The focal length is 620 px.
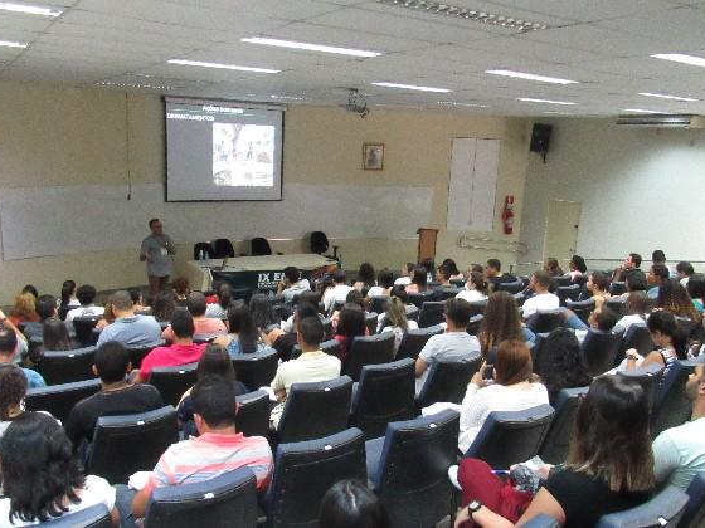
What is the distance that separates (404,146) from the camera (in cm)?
1403

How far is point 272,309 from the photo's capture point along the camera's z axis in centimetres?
565

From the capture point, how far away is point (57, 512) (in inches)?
82.5

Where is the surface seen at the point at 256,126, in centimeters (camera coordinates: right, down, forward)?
(-189, -270, 1209)

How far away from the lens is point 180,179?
37.5ft

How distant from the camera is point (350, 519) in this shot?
1.41m

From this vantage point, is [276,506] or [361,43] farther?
[361,43]

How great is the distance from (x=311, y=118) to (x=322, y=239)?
252 centimetres

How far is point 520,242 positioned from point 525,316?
9.83 metres

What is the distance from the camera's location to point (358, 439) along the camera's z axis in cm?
268

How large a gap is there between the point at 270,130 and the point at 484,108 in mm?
4197

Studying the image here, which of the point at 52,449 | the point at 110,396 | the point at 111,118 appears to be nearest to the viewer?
the point at 52,449

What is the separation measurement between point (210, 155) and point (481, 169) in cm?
660

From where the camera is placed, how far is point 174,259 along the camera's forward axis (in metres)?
11.6

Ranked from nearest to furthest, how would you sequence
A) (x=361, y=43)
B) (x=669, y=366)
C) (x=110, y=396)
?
(x=110, y=396)
(x=669, y=366)
(x=361, y=43)

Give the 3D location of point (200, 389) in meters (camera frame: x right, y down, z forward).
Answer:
(-0.63, 0.52, 2.57)

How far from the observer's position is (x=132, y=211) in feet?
36.2

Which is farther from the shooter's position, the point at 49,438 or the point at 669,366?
the point at 669,366

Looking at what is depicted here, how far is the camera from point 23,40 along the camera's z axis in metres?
5.42

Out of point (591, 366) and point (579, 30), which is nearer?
point (579, 30)

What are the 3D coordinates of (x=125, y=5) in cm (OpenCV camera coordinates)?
(-144, -164, 390)

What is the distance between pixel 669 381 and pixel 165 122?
9507 millimetres

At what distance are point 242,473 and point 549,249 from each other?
13841 mm
